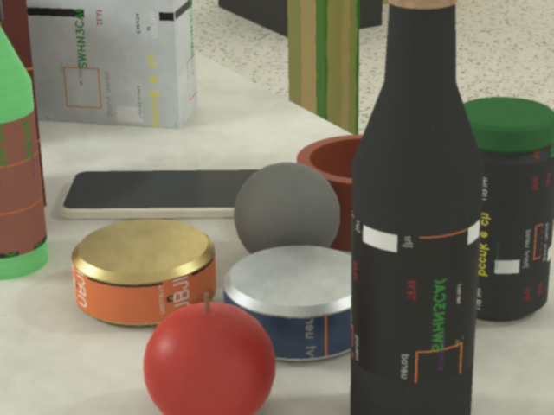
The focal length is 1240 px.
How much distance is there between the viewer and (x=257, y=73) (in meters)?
3.489

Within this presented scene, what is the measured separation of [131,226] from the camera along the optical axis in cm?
75.9

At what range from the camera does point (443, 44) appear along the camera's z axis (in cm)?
53.0

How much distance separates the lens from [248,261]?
711mm

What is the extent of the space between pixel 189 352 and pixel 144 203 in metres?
0.291

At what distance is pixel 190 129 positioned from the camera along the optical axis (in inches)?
40.44

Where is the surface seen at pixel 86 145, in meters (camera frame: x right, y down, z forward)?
(-0.154, -0.050, 0.995)

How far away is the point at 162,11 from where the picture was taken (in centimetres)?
99.1

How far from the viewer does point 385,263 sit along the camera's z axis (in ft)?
1.828

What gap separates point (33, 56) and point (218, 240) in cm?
30.4

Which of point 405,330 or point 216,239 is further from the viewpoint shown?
point 216,239

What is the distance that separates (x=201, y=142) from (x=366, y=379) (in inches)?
17.44

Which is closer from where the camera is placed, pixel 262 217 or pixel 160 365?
pixel 160 365

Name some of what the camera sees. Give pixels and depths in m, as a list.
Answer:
- ball [286,208]: 0.743 m
- can [142,271]: 0.701 m

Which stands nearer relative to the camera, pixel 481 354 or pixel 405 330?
pixel 405 330

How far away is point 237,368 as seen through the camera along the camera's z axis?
0.584 metres

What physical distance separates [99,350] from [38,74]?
0.409 metres

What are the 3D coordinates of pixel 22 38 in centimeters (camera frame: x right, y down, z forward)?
(-17.0, -11.3, 82.9)
